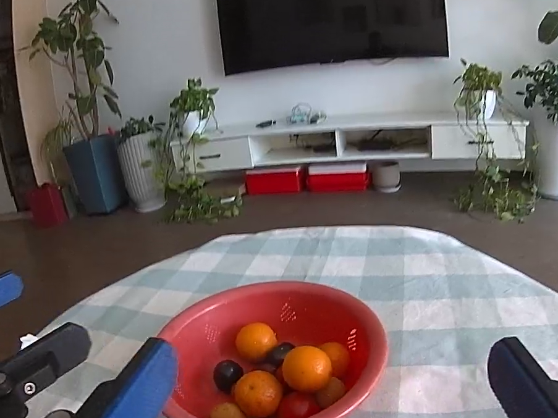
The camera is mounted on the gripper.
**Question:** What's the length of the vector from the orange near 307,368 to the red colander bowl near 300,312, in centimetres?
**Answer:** 10.3 centimeters

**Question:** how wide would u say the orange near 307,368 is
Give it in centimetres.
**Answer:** 3.8 centimeters

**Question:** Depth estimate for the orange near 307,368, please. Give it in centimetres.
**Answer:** 26.8 centimeters

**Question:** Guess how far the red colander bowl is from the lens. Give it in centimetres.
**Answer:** 36.8 centimeters

